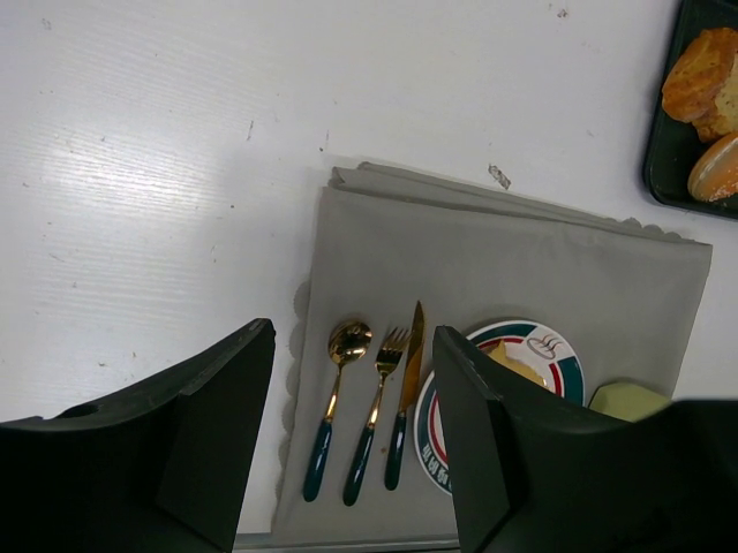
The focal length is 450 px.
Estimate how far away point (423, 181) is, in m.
0.418
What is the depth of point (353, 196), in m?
0.388
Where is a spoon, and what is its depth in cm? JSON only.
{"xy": [349, 340], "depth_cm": 41.0}
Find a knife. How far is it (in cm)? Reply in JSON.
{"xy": [411, 380], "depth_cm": 44.7}
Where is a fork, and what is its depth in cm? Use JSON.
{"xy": [390, 354], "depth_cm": 43.3}
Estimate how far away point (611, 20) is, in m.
0.451
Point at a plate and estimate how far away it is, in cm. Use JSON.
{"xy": [534, 345], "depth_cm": 47.2}
